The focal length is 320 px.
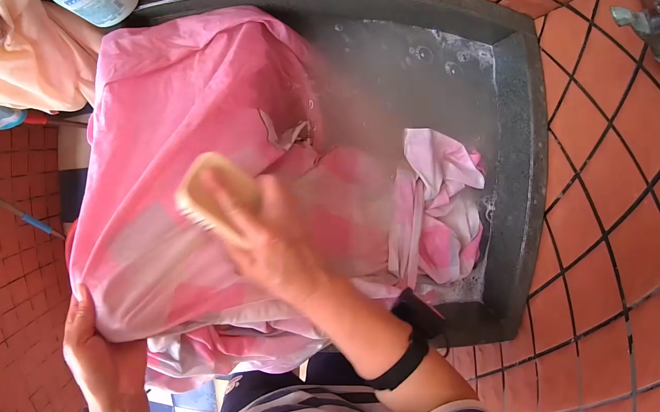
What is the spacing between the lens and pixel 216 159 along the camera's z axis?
0.29 meters

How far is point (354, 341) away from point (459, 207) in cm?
35.0

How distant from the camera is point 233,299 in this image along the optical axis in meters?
0.29

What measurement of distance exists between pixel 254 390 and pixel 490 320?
1.531ft

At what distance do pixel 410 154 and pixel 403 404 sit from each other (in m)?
0.37

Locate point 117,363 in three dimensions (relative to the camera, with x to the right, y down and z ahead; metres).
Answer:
(-0.176, 0.133, 0.196)

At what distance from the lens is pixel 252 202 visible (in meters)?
0.30

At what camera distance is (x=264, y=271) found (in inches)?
11.47

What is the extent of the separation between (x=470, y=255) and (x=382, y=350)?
30.7 centimetres

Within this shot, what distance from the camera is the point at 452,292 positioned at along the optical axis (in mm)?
561

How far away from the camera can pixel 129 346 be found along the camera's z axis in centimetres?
22.3

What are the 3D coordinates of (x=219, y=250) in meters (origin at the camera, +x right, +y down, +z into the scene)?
(-0.112, 0.045, 0.304)

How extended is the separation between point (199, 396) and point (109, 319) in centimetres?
132.2

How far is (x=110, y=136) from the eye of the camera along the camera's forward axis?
283 millimetres

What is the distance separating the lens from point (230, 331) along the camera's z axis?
34.3 centimetres

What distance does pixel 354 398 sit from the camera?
440 millimetres

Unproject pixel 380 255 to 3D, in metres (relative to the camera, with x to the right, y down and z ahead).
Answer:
(0.080, 0.075, 0.484)

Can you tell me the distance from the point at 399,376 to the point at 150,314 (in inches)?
9.72
